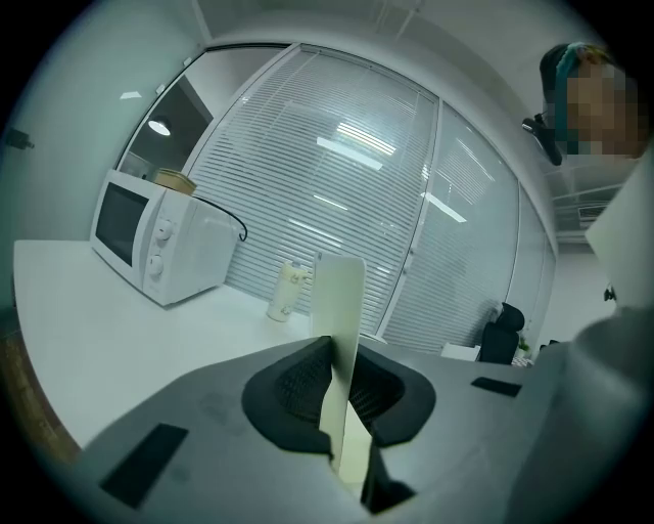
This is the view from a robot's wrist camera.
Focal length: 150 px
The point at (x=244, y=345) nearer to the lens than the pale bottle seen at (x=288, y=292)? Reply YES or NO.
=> YES
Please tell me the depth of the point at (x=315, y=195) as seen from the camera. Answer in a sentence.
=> The z-distance from the camera to the point at (x=315, y=195) is 60.1 centimetres.
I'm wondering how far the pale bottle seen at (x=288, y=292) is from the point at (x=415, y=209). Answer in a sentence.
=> Measured in 3D, the distance from the point at (x=415, y=209) to the pale bottle seen at (x=288, y=292) is 66.6 centimetres.
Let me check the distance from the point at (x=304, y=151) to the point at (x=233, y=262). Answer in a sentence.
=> The direct distance between the point at (x=304, y=151) and the point at (x=233, y=262) works out to 55.1 centimetres.
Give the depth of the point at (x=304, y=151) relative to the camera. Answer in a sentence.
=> The picture puts the point at (x=304, y=151) at a depth of 58.3 centimetres.
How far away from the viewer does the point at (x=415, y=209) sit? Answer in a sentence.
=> By my estimate, the point at (x=415, y=209) is 66.2 centimetres from the camera.
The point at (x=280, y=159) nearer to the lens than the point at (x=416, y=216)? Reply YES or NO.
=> YES
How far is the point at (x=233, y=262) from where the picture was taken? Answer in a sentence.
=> By my estimate, the point at (x=233, y=262) is 55.6 centimetres from the camera.
